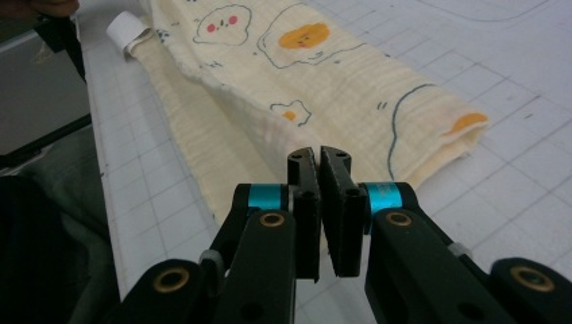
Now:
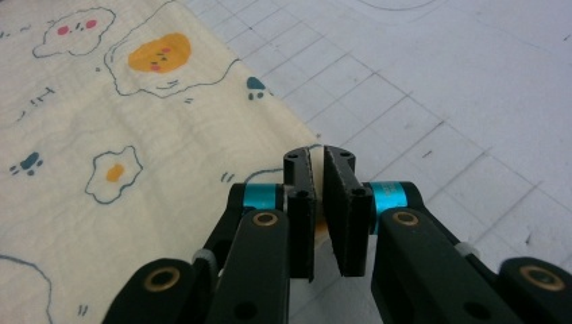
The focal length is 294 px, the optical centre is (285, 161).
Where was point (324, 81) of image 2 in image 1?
[436, 68]
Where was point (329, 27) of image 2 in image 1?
[435, 32]
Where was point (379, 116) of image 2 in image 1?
[485, 91]
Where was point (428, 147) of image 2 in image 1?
[527, 112]
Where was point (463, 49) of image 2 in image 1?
[551, 48]
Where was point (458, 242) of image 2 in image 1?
on the gripper
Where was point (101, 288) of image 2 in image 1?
hidden
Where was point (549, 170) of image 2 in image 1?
out of view
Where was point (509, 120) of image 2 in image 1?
out of view
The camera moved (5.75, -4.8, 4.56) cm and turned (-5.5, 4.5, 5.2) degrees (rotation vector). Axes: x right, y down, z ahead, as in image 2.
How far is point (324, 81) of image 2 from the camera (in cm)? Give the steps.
Match in image 1: (436, 68)
Lens distortion: small
Corrected for the turn = (436, 68) rotated by (5.5, -4.5, -5.2) degrees = (403, 27)
Disparity in x = 403 − 324 = 79 px
Pixels from centre = 403 − 285 = 118 px
Depth = (focal length × move right − pixels from centre × move ahead) / disparity = (294 × 5.75 − 118 × 4.56) / 79 = (1690.5 − 538.08) / 79 = 1152.42 / 79 = 14.6 cm
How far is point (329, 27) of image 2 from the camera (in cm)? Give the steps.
Match in image 1: (435, 32)
Lens distortion: small
Corrected for the turn = (435, 32) rotated by (5.5, -4.5, -5.2) degrees = (400, -10)
Disparity in x = 400 − 329 = 71 px
Pixels from centre = 400 − 285 = 115 px
Depth = (focal length × move right − pixels from centre × move ahead) / disparity = (294 × 5.75 − 115 × 4.56) / 71 = (1690.5 − 524.4) / 71 = 1166.1 / 71 = 16.4 cm
